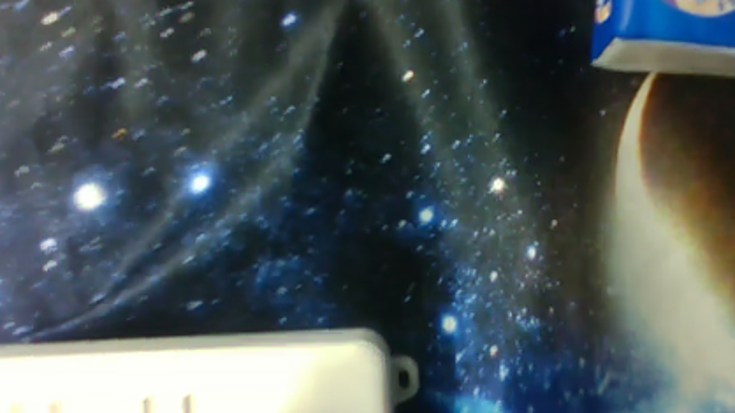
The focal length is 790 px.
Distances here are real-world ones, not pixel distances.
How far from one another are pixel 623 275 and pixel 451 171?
83 millimetres

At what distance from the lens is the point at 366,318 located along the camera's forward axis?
329mm

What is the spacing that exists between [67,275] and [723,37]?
0.27 metres

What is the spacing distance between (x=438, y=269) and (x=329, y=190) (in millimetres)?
56

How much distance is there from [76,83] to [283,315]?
12.7 centimetres

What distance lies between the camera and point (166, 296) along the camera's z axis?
1.094 ft

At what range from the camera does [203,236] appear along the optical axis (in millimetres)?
332

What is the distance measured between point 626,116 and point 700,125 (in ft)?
0.10

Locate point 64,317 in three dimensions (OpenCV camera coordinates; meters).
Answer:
(-0.126, 0.046, 0.337)

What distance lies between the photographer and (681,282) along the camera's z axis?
1.057 feet

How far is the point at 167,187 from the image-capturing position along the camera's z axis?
13.08 inches

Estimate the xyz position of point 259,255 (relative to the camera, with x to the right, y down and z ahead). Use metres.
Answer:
(-0.045, 0.020, 0.331)

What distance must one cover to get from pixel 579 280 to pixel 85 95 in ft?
0.71

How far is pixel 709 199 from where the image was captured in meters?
0.32

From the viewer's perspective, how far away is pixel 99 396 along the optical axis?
0.826 ft

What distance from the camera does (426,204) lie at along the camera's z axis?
32.6 centimetres

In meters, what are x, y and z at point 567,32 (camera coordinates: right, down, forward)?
(0.081, -0.070, 0.320)

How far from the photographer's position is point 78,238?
0.34 m
